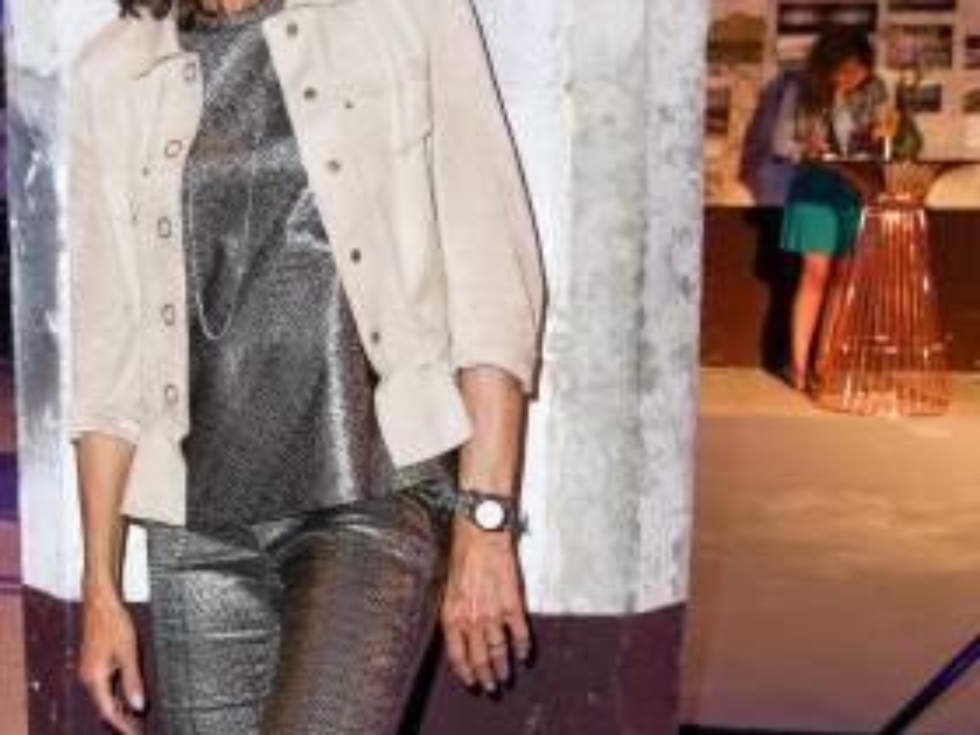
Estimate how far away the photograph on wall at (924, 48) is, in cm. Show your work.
Edge pixels: (885, 48), (954, 48)
True span ≈ 36.3 cm
Span in pixels = 954 − 885 = 69 px
Focal length ≈ 2020 px
Depth = focal length × true span ÷ span in pixels = 2020 × 36.3 ÷ 69 = 1062.7 cm
